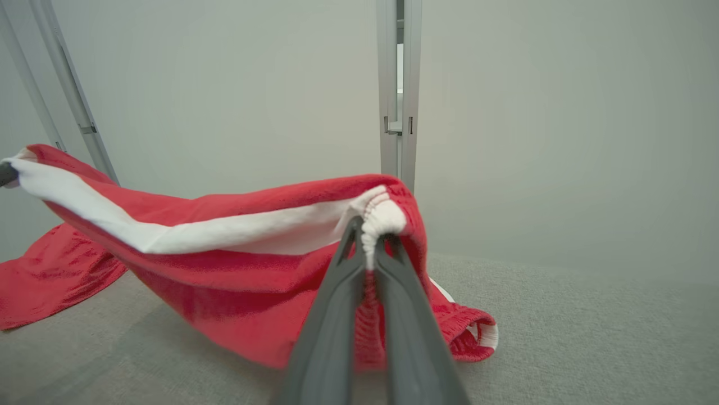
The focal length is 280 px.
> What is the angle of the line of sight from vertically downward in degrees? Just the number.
68
